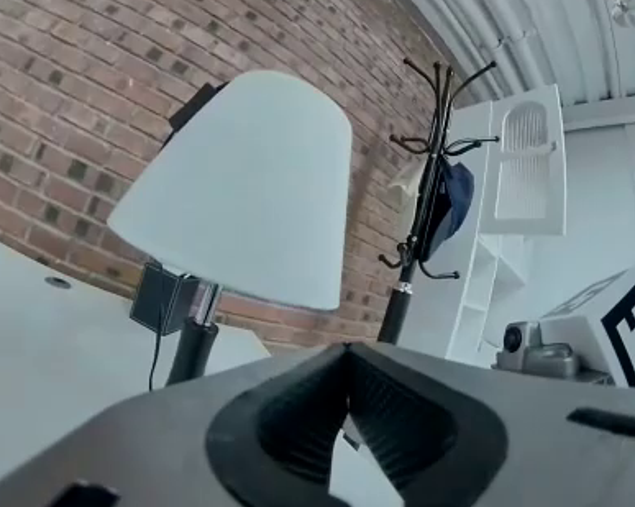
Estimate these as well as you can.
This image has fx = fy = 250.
I need the actual distance from point 545,84 to point 317,69, not the on-screen one. Answer in centimetres. A rough figure will do. -> I get 208 centimetres.
How far does the camera sit from point 365,28? Answer in centimetres. A rough figure will do. -> Point 365,28 sits about 79 centimetres away.
I'm trying to figure out if point 557,151 or point 545,84 is closer to the camera. Which? -> The closer one is point 557,151.
